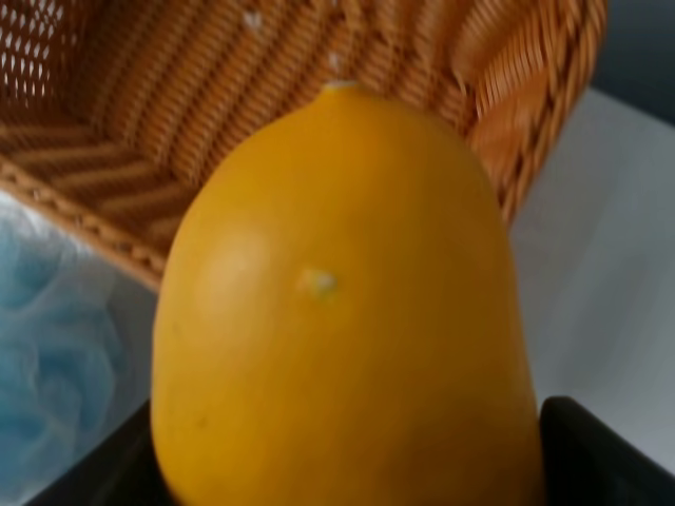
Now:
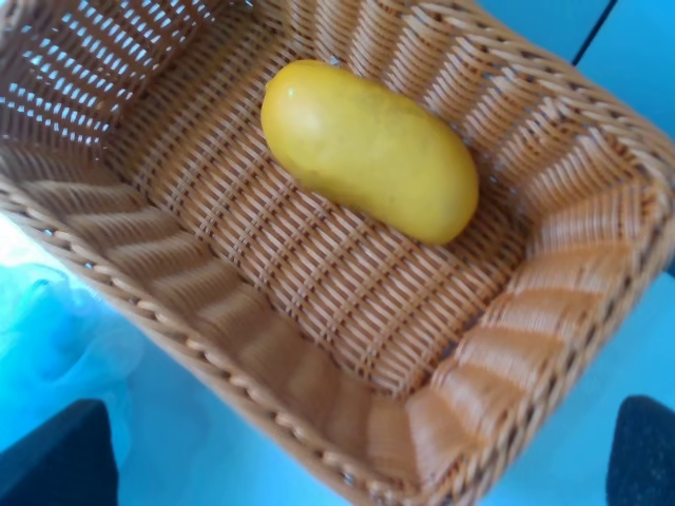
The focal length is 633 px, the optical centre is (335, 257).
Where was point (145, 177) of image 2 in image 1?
[100, 116]
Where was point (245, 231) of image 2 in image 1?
[197, 152]
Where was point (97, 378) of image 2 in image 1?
[70, 307]
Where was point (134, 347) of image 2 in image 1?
[107, 277]
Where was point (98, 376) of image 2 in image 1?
[71, 305]
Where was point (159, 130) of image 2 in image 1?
[102, 70]
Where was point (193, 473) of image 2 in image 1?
hidden
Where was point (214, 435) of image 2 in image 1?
hidden
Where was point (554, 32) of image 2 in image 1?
out of view
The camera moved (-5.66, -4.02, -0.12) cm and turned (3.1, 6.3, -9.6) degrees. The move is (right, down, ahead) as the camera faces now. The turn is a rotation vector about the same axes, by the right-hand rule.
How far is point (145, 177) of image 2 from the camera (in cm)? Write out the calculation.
Same point in image 1: (100, 116)
Lens distortion: small
With the camera's turn undone = (100, 116) rotated by (-3.1, -6.3, 9.6) degrees = (46, 102)
Shift in x = 46 - 145 = -99 px
Pixels from centre = 46 - 335 = -289 px
Depth = (focal length * move right - pixels from centre * move ahead) / shift = (633 * (-5.66) - (-289) * (-0.12)) / (-99) = (-3582.78 - 34.68) / (-99) = -3617.46 / (-99) = 36.5 cm
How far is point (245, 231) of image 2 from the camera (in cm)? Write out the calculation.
Same point in image 1: (197, 152)
Lens distortion: small
With the camera's turn undone = (197, 152) rotated by (-3.1, -6.3, 9.6) degrees = (141, 156)
Shift in x = 141 - 245 = -104 px
Pixels from centre = 141 - 335 = -194 px
Depth = (focal length * move right - pixels from centre * move ahead) / shift = (633 * (-5.66) - (-194) * (-0.12)) / (-104) = (-3582.78 - 23.28) / (-104) = -3606.06 / (-104) = 34.7 cm
